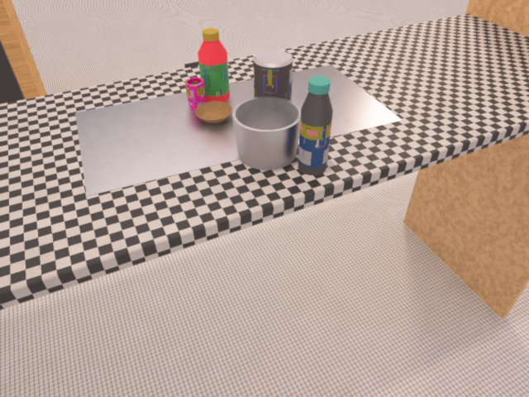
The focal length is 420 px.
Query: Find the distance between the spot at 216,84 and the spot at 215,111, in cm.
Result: 5.1
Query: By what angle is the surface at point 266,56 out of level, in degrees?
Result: 0
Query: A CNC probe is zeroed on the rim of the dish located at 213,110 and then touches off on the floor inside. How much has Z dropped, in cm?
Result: 1.2
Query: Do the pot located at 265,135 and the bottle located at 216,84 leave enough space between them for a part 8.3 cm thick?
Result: Yes
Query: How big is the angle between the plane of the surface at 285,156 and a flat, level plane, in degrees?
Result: 84
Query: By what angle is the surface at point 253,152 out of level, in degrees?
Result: 85
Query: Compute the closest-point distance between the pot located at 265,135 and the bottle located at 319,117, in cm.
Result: 0.5
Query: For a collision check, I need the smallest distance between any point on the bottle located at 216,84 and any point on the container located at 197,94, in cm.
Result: 0.6
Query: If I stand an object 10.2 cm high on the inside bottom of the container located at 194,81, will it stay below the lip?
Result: No
